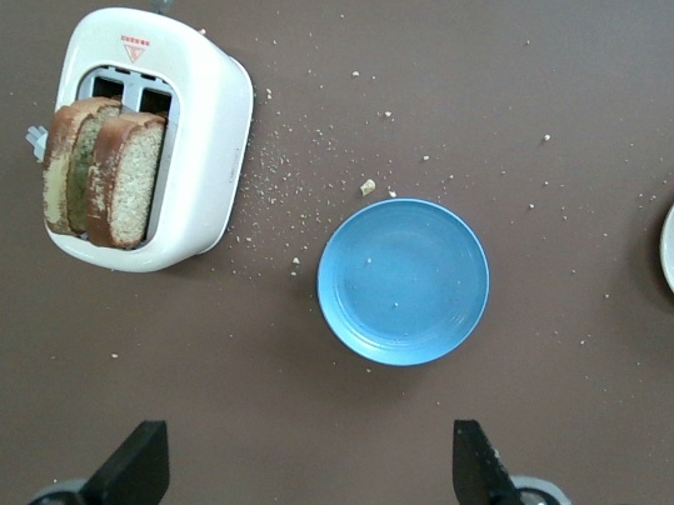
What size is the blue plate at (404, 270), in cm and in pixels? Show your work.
Physical size ~ 19.6 cm
Opposite edges: (318, 281), (488, 281)
Size in the image = 488 - 318 = 170 px
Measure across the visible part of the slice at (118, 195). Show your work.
Physical size ~ 10.1 cm
Opposite edges: (109, 246), (133, 113)
Size in the image = sqrt((133 - 109)**2 + (246 - 113)**2) = 135 px
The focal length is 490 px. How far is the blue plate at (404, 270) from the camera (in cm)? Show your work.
Depth = focal length * physical size / size in the image = 490 * 19.6 / 170 = 56.5 cm
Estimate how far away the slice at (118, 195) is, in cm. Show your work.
Depth = focal length * physical size / size in the image = 490 * 10.1 / 135 = 36.7 cm
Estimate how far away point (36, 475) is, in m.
0.634
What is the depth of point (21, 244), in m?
0.583
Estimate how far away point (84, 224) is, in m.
0.386
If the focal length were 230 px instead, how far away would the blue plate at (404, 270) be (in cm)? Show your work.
Depth = focal length * physical size / size in the image = 230 * 19.6 / 170 = 26.5 cm
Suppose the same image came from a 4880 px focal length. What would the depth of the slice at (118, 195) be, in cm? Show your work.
Depth = focal length * physical size / size in the image = 4880 * 10.1 / 135 = 365.1 cm
